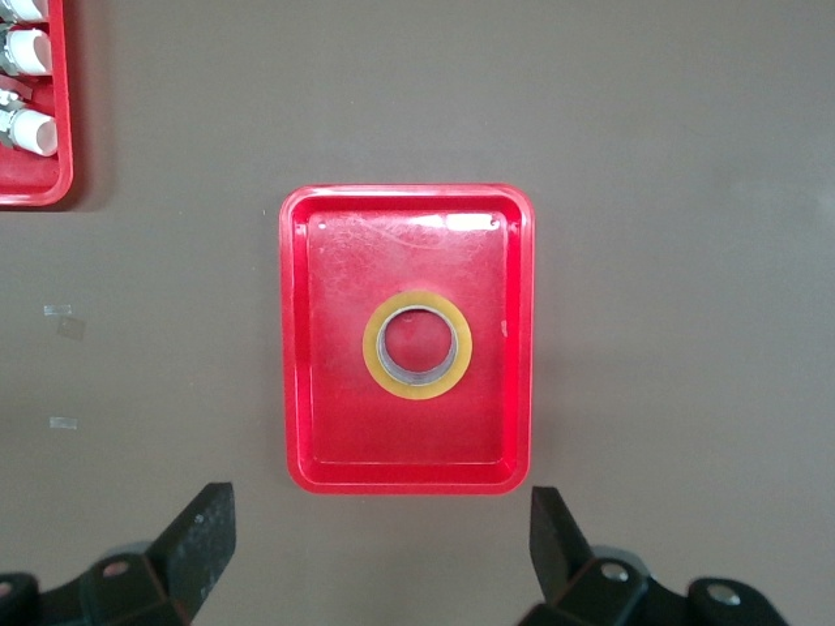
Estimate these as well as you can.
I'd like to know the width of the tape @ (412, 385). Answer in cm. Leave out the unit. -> 11.0
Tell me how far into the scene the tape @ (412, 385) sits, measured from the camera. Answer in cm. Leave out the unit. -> 51.7
